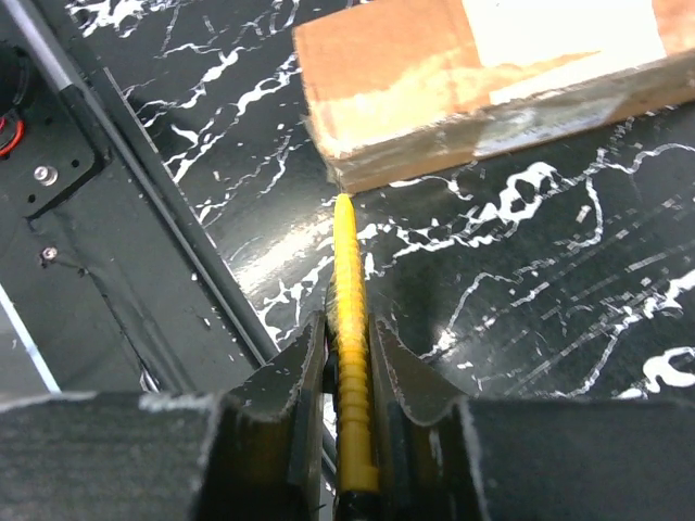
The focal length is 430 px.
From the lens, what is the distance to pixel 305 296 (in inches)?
10.67

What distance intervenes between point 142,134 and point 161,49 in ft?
0.210

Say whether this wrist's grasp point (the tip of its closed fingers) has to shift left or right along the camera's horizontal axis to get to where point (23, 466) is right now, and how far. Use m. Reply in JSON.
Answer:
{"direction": "left", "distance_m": 0.022}

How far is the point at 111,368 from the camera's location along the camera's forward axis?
0.280m

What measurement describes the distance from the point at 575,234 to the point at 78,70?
365mm

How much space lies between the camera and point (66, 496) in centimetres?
3.0

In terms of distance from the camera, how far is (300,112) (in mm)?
284

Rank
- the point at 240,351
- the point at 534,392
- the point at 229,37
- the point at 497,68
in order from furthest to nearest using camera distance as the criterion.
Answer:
the point at 229,37 → the point at 240,351 → the point at 534,392 → the point at 497,68

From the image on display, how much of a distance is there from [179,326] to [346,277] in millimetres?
184

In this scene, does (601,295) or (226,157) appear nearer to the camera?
(601,295)

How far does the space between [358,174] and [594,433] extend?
211 millimetres

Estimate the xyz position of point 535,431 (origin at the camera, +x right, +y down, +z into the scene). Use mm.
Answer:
(14, 13, 32)

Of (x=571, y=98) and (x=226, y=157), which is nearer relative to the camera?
(x=571, y=98)

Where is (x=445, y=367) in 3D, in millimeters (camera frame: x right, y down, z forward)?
(56, 61, 252)

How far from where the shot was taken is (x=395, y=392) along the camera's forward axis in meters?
0.078

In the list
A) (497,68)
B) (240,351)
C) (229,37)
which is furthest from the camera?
(229,37)

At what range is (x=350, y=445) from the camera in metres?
0.093

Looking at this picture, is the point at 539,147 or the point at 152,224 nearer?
the point at 539,147

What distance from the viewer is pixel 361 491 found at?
8.4 centimetres

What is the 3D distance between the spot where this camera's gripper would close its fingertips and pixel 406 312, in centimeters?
11.8

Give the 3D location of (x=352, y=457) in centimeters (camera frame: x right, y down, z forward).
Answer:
(0.0, 4.1, 9.0)

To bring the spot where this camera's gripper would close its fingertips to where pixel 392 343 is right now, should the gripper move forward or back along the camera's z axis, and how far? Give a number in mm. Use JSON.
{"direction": "back", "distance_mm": 40}

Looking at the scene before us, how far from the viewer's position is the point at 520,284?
25.3 cm

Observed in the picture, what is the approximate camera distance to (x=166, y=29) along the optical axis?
0.305 m

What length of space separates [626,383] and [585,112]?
0.153 metres

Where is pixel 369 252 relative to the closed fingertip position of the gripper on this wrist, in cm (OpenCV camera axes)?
(1.3, -2.7, 11.9)

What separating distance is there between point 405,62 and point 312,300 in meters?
0.146
